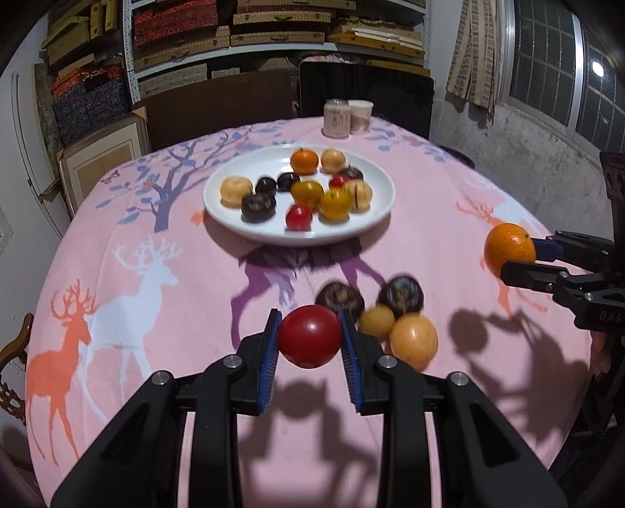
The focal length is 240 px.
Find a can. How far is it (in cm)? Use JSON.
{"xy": [337, 111], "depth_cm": 47.6}
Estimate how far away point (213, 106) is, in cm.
103.8
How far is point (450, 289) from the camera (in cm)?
22.4
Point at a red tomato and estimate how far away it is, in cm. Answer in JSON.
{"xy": [311, 332], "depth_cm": 10.1}
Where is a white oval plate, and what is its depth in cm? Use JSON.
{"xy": [270, 161], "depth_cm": 38.5}
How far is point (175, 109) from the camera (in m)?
0.957
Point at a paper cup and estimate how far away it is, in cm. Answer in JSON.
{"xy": [361, 108], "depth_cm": 49.4}
